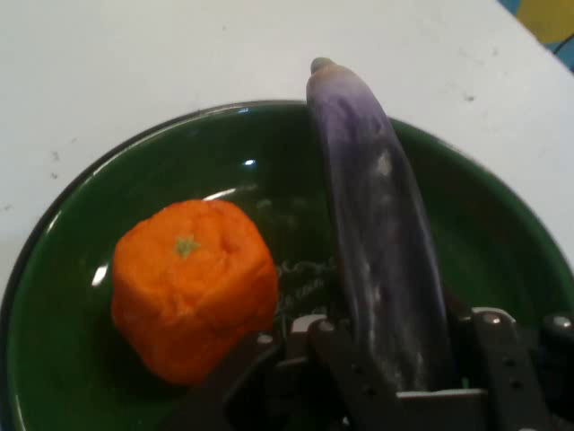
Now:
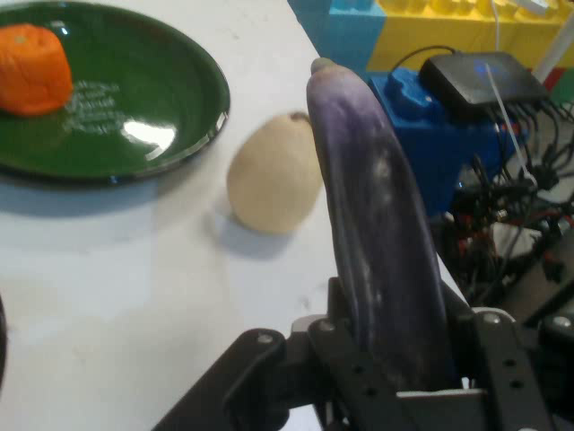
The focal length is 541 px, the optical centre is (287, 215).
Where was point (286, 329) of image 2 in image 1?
out of view
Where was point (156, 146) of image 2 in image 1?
hidden
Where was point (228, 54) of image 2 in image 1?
[474, 136]
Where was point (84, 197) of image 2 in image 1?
out of view
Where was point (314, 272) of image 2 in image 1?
out of view
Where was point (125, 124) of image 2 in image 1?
hidden
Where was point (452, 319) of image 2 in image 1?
on the gripper
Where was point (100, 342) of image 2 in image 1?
out of view
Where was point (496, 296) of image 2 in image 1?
out of view
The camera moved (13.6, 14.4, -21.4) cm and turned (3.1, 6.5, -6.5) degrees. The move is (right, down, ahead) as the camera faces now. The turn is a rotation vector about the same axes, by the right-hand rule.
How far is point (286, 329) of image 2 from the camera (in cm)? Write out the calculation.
Match in image 1: out of view, so can't triangulate
Depth ≈ 35.3 cm
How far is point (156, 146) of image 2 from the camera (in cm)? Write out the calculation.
Match in image 1: hidden, so can't triangulate
Depth ≈ 43.1 cm
